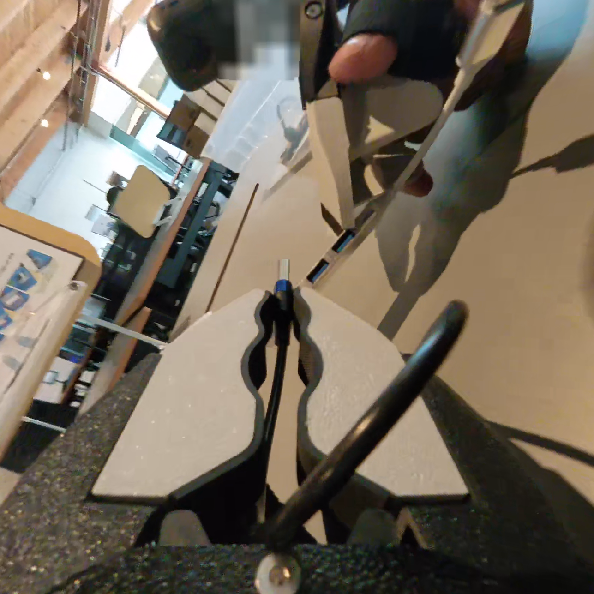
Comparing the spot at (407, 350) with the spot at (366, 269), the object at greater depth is the spot at (366, 269).
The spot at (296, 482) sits 19.5 cm from the camera.
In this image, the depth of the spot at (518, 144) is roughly 18.9 cm.
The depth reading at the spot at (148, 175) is 199.2 cm.
